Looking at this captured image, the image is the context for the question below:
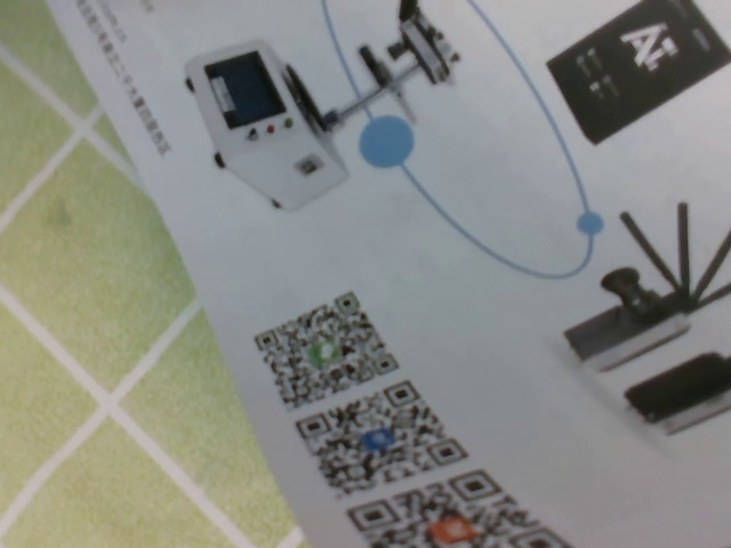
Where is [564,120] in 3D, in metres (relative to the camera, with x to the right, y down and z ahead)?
(0.040, -0.033, 0.137)

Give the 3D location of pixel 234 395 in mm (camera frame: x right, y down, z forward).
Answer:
(-26, 22, 143)

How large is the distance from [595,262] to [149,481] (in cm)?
10.0

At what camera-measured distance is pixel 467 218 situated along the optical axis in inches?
5.37

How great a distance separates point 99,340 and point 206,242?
3.3cm

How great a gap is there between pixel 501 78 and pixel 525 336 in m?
0.052

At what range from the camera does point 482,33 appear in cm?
14.2

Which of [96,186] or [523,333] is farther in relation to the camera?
[96,186]

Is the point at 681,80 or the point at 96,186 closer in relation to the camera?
the point at 681,80

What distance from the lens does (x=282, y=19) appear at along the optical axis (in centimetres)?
14.9

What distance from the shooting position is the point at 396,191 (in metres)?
0.139

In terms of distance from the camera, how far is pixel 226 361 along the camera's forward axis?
13.9 centimetres

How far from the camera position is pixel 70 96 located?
0.159m

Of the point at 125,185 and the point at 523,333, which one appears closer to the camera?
the point at 523,333

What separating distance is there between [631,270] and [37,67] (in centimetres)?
13.8

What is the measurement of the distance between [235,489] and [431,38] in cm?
10.0

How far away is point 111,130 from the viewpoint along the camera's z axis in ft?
0.511

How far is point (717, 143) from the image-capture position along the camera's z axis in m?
0.131

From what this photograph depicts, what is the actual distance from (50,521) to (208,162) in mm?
83

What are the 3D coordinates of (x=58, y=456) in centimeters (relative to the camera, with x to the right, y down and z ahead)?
(-6.5, 3.6, 14.9)

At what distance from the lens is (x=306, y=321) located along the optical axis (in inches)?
5.39
